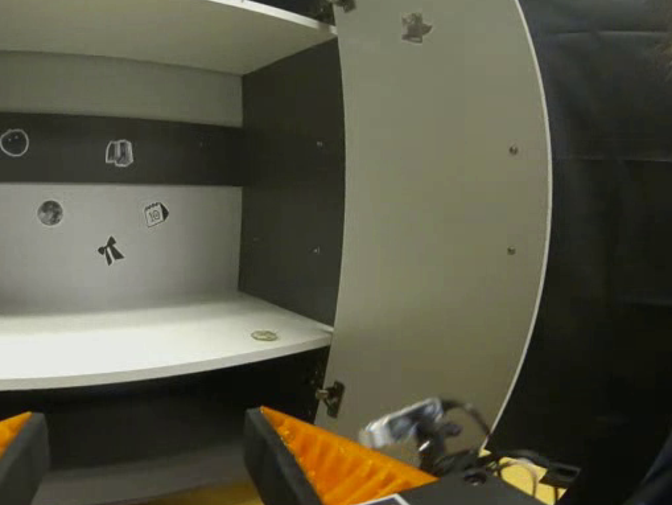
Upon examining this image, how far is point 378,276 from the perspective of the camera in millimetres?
496

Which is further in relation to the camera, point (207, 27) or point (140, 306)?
point (140, 306)

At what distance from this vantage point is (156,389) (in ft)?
2.101

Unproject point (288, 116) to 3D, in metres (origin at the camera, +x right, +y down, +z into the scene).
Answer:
(-0.062, -0.231, 0.616)

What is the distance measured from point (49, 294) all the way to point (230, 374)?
0.372 metres

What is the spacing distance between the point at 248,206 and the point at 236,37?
322mm

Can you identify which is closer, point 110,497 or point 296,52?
point 110,497

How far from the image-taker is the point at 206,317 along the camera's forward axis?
568 millimetres

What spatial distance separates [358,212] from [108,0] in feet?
1.340

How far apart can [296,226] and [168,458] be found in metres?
0.409

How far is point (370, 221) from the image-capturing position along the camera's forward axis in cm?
50.3

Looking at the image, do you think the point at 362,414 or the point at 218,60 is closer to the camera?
the point at 362,414

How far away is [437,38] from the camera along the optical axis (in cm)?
39.6

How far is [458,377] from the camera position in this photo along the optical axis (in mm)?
411

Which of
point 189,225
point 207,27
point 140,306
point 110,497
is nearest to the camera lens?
point 110,497

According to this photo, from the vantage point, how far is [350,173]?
52.0 centimetres

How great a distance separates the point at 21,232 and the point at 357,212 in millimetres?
474

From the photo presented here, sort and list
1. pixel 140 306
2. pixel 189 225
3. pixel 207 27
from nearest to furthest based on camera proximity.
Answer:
1. pixel 207 27
2. pixel 140 306
3. pixel 189 225

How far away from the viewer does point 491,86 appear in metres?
0.364

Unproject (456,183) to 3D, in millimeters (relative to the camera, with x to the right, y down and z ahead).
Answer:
(126, -72, 412)

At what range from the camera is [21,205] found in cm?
47.6

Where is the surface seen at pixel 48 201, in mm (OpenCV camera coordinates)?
(-412, -83, 503)

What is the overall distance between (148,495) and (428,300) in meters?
0.393
